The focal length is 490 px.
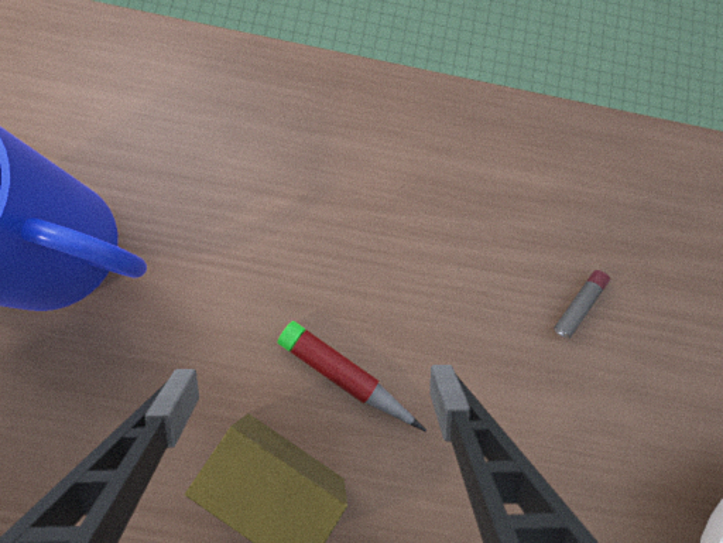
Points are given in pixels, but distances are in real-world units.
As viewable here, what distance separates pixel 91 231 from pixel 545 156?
265 millimetres

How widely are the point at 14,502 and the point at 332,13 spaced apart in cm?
109.9

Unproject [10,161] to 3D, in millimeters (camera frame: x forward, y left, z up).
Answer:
(186, 134, 42)

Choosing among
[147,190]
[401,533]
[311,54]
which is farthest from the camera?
[311,54]

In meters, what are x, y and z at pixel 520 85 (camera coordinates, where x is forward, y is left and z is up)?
(1.094, -0.357, 0.418)

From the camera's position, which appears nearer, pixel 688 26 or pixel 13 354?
pixel 13 354

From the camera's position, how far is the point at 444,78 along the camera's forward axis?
1.015ft

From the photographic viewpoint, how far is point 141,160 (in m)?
0.29

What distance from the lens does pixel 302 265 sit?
0.929ft

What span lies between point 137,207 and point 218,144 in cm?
5.9

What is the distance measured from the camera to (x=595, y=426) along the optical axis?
0.28 meters

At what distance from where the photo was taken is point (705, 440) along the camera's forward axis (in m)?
0.28

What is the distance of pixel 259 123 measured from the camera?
0.30 m

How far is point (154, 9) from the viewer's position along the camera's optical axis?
106.5cm

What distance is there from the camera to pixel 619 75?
43.92 inches

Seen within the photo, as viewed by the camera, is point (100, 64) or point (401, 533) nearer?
point (401, 533)

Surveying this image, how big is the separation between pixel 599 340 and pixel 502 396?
6.9cm

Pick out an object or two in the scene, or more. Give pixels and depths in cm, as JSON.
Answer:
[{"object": "marker", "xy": [342, 372], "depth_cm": 26.0}, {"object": "block", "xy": [269, 487], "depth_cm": 21.5}, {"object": "mug", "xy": [64, 205], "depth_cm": 22.2}, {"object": "battery", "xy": [582, 304], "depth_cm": 28.0}]
